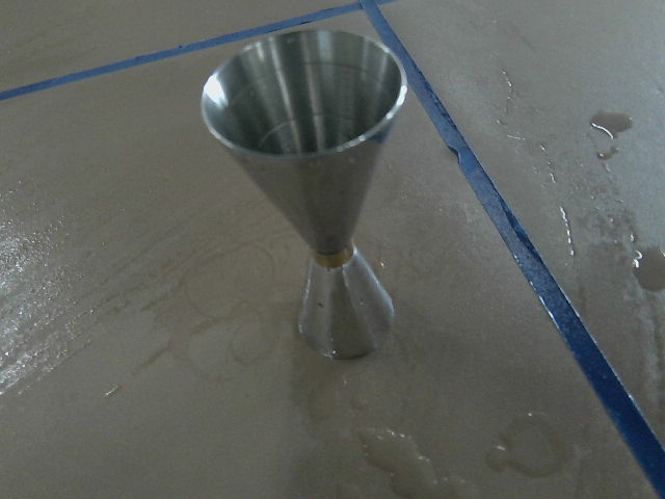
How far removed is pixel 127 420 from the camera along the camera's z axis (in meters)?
0.19

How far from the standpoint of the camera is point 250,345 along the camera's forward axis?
0.667 ft

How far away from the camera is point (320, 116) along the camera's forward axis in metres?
0.13

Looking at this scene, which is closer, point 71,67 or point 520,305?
point 520,305

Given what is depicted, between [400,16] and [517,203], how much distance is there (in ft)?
0.57

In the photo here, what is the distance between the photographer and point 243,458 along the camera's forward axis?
0.585 feet

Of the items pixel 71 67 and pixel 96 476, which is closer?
pixel 96 476

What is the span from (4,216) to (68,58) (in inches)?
5.72

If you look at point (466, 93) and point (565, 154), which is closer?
point (565, 154)

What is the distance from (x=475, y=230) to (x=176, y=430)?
154 millimetres

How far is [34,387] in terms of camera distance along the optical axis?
20.3 centimetres

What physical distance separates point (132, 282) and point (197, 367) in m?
0.06

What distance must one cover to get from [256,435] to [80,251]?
13.4 centimetres

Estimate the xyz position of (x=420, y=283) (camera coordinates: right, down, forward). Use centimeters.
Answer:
(3.8, 1.4, 21.1)

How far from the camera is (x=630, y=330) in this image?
19.0 cm

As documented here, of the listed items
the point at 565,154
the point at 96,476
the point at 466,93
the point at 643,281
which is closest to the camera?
the point at 96,476

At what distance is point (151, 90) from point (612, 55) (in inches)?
11.16

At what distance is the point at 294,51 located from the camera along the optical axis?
123 millimetres

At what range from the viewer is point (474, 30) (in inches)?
12.29

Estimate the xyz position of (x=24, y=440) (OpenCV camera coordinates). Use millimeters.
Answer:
(-123, 75, 191)

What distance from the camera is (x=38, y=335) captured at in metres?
0.22

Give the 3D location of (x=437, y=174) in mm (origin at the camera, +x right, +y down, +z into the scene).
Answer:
(53, -40, 246)

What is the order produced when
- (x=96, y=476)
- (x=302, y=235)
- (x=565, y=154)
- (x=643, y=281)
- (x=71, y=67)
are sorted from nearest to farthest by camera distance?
(x=302, y=235), (x=96, y=476), (x=643, y=281), (x=565, y=154), (x=71, y=67)
